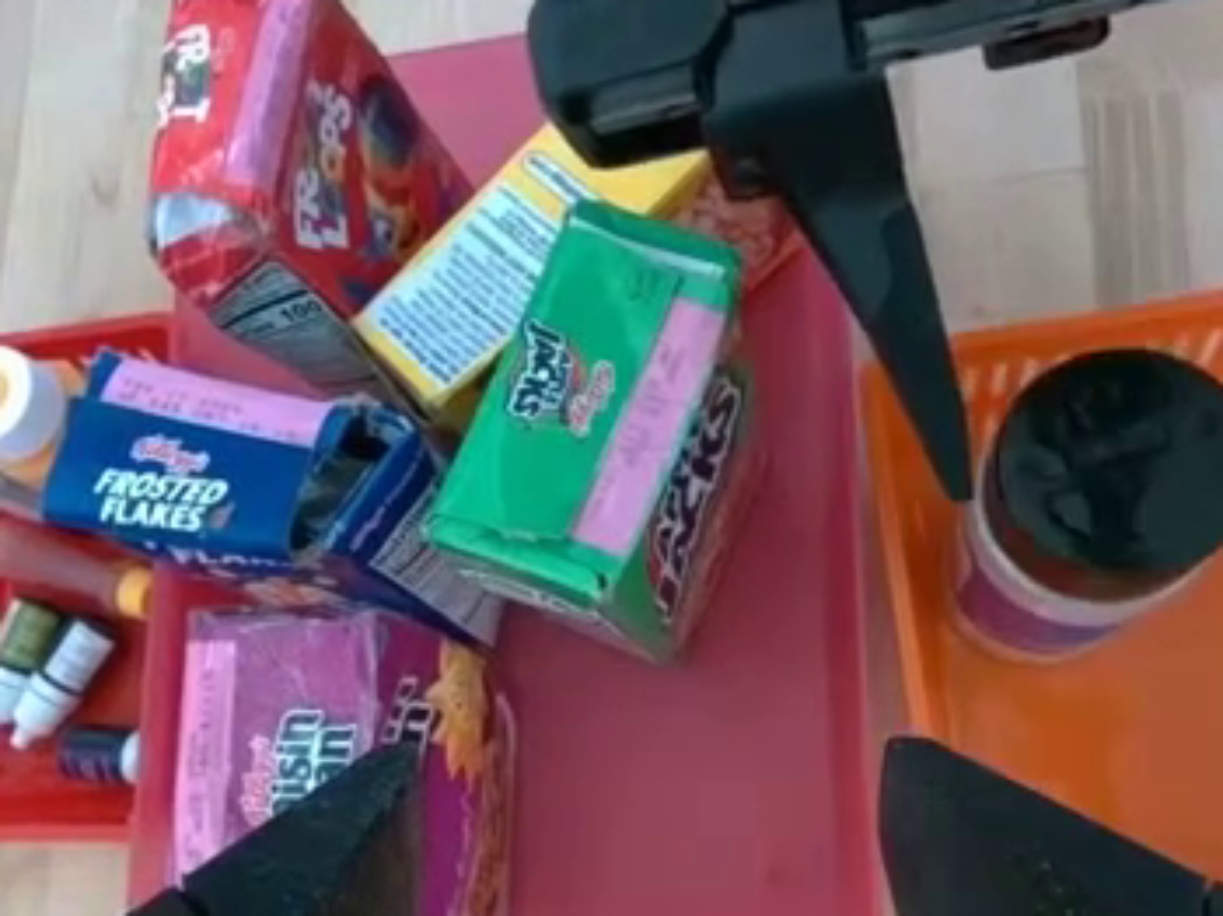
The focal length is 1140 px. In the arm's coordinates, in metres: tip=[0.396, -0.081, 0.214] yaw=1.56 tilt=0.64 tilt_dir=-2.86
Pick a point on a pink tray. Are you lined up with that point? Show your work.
Pink tray: pixel (760, 858)
Where the gripper would land if lowered vertically: (747, 844)
Offset right in the image: about 0.003 m
Offset up in the image: about -0.004 m
Image right, in the arm's axes = (cos(yaw), sin(yaw)) = (cos(1.56), sin(1.56)) = (0.011, 1.000)
Image up, in the arm's axes = (-sin(yaw), cos(yaw)) = (-1.000, 0.011)
Move = offset right * image right + offset up * image up = 0.003 * (0.011, 1.000) + (-0.004) * (-1.000, 0.011) = (0.004, 0.003) m
Goal = tip + move = (0.396, -0.081) + (0.004, 0.003) = (0.400, -0.078) m
Length of the move = sqrt(0.004^2 + 0.003^2) = 0.005 m
Lined up (within 0.02 m)? 0.005 < 0.02, so yes
